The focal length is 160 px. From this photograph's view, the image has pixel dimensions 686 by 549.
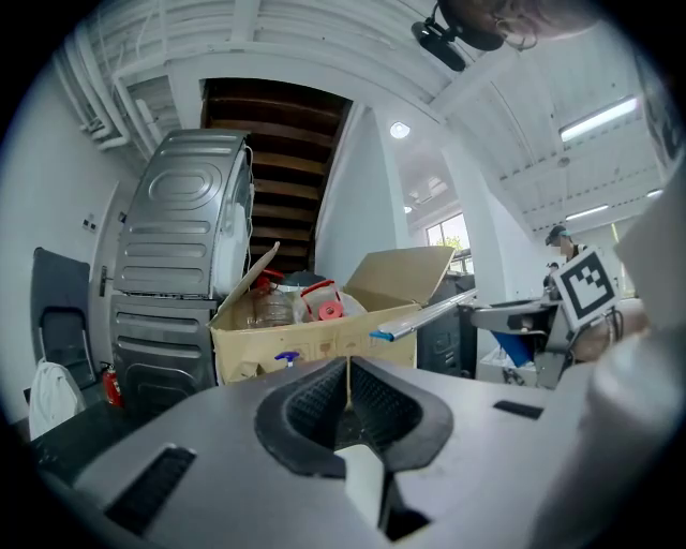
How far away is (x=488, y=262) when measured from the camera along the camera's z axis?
39.08 inches

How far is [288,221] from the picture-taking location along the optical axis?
184.2cm

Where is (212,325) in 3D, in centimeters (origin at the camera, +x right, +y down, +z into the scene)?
(-28.9, 11.0, 28.7)

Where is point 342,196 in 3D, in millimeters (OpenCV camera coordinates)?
(-24, -767, 1487)

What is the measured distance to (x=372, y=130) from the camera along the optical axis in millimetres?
971

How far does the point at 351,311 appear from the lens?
49.4 cm

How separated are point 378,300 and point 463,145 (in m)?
1.721

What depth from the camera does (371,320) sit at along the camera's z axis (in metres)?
0.375

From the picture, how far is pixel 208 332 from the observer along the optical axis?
44.9 centimetres

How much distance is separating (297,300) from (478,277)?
1343 millimetres

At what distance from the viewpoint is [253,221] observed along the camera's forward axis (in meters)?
1.725

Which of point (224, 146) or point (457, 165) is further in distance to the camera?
point (457, 165)

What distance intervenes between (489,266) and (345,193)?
1.360 m

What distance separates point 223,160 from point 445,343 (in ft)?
5.314

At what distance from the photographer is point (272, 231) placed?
1.859 metres

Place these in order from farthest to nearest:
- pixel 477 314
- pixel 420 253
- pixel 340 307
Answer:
pixel 420 253, pixel 340 307, pixel 477 314

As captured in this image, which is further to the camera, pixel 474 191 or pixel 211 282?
pixel 474 191

